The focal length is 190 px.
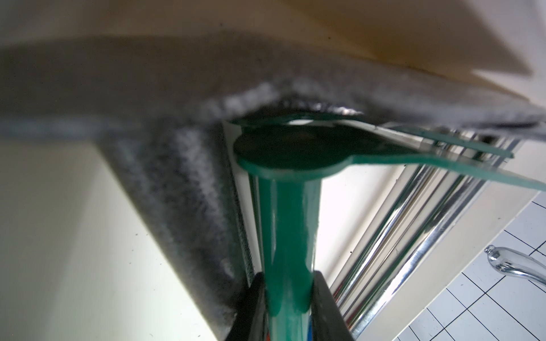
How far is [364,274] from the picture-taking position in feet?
0.61

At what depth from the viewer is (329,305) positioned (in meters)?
0.07

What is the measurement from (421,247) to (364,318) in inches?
3.54

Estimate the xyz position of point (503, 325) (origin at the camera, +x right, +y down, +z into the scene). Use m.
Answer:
(0.522, 0.342, 0.449)

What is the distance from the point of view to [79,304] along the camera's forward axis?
4.46 inches

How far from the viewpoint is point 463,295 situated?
50.5cm

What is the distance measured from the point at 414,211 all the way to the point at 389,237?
31 mm

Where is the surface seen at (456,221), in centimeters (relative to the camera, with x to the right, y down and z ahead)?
(12.4, 3.3, 13.6)

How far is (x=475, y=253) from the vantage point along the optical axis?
16.1cm

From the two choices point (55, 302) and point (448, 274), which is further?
point (448, 274)

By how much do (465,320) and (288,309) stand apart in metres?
0.70

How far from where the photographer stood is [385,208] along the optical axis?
0.581 feet

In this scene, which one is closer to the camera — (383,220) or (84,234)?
(84,234)

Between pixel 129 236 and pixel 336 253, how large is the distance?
0.630 ft

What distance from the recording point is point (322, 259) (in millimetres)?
212

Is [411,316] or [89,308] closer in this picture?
[89,308]

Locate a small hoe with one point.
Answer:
[287,236]

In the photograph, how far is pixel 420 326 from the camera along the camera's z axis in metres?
0.56
